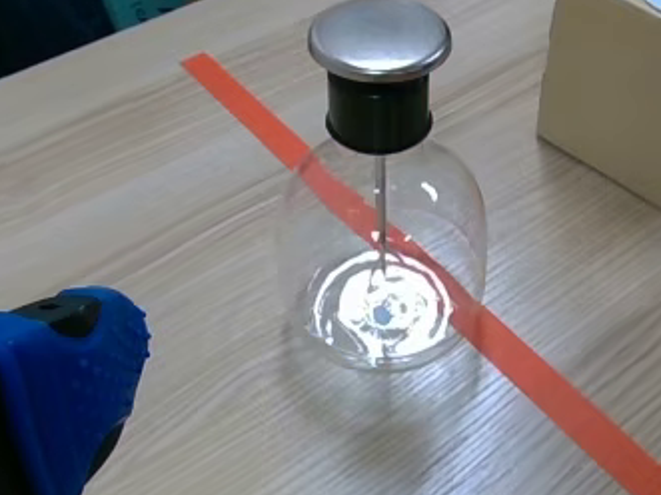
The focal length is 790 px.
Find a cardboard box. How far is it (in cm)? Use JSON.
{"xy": [654, 98], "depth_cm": 38.4}
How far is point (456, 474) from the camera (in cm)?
32.8
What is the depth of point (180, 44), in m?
0.528
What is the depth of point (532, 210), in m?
0.422
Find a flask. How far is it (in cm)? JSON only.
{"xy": [378, 252], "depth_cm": 32.2}
